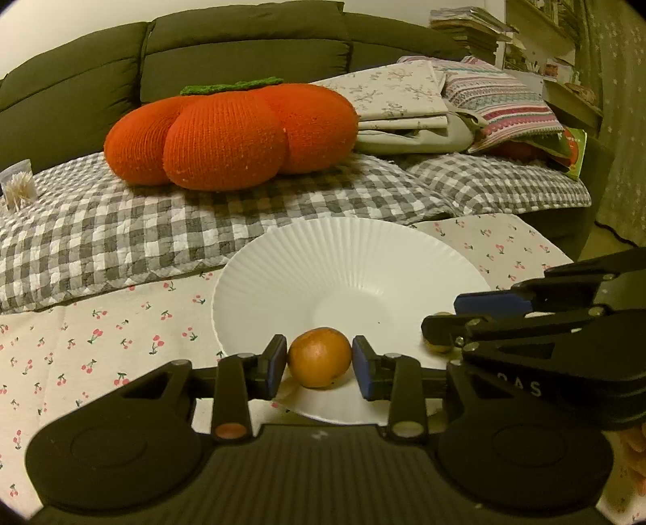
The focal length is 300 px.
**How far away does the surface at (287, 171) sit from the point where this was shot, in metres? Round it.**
0.33 m

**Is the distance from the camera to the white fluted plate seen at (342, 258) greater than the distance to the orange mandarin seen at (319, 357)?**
yes

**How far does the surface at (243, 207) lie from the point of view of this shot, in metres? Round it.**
0.31 m

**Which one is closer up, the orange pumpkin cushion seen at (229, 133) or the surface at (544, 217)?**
the orange pumpkin cushion seen at (229, 133)

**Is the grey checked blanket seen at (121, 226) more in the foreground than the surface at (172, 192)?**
yes

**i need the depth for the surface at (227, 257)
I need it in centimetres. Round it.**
29 cm

